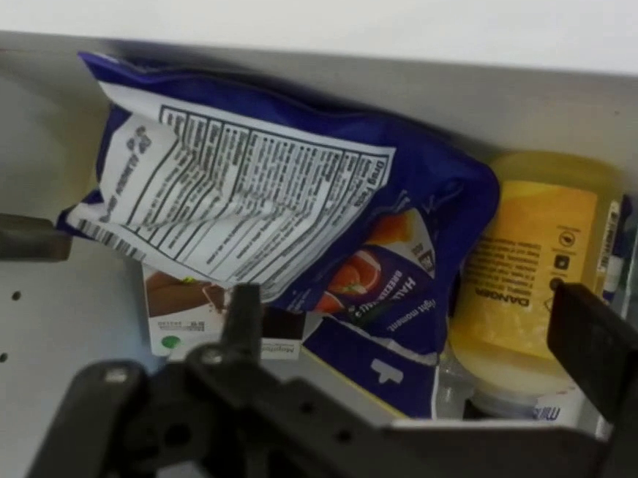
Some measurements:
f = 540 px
1. Find the depth of the yellow bottle at x=532, y=270.
(a) 0.127 m
(b) 0.182 m
(b)
2. Do you think the spot at x=451, y=186 or the spot at x=367, y=292 is closer to the camera?
(a) the spot at x=451, y=186
(b) the spot at x=367, y=292
(a)
3. how far away is the spot at x=314, y=103 from the camera in this shot
(a) 0.187 m
(b) 0.860 m
(c) 0.401 m
(d) 0.087 m
(a)
4. Compute the depth of the spot at x=391, y=454 in camera coordinates.
(a) 0.078 m
(b) 0.038 m
(c) 0.018 m
(d) 0.160 m
(a)
5. Find the distance between the spot at x=436, y=244 and the camera.
(a) 0.418 m
(b) 0.869 m
(c) 1.809 m
(d) 0.201 m
(d)
6. How far back from the lens is the spot at x=329, y=164?
(a) 0.086 m
(b) 0.184 m
(b)
7. Say whether the spot at x=91, y=341 is located less than 0.7 m from the camera that shot this.
(a) No
(b) Yes
(b)
